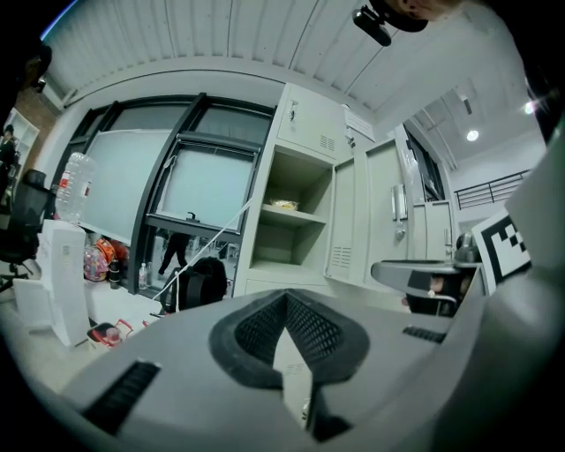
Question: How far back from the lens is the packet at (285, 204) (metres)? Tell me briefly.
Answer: The camera is separated from the packet at (285, 204) by 0.485 m.

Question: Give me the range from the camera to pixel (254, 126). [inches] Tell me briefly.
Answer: Pixel (254, 126) has a depth from the camera of 51.3 in.

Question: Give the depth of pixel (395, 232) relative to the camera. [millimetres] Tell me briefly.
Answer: From where the picture was taken, pixel (395, 232) is about 247 mm away.

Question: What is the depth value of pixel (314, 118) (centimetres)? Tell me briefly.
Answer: Pixel (314, 118) is at a depth of 49.2 cm.

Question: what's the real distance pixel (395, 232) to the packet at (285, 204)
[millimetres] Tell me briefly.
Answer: A string stretched from pixel (395, 232) to the packet at (285, 204) would measure 352 mm.

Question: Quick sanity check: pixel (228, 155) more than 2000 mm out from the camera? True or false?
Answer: false

